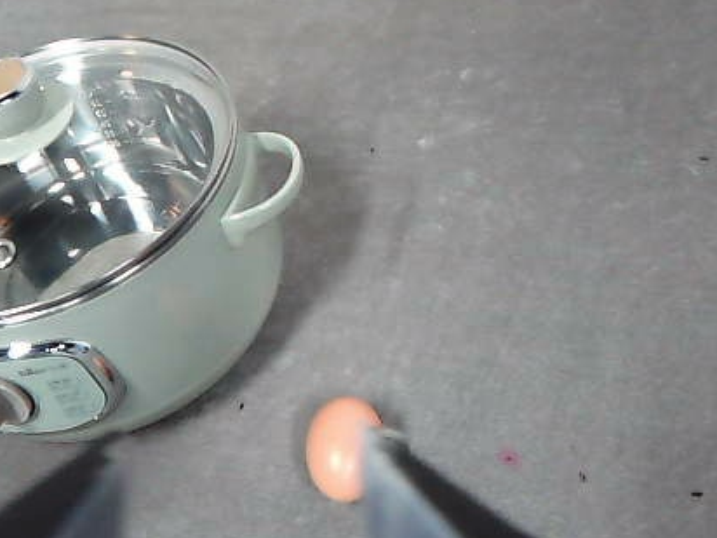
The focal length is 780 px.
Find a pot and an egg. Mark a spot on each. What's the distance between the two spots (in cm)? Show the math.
Pot: at (138, 342), depth ≈ 41.2 cm
Egg: at (335, 450), depth ≈ 40.9 cm
Gap in the image plane ≈ 11.7 cm
Depth gap = 41.2 − 40.9 = 0.3 cm
Distance = √(gap in the image plane² + depth gap²) = √(11.7² + 0.3²) = 11.7 cm
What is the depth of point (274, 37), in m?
0.717
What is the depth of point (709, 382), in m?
0.420
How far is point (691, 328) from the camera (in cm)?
44.2
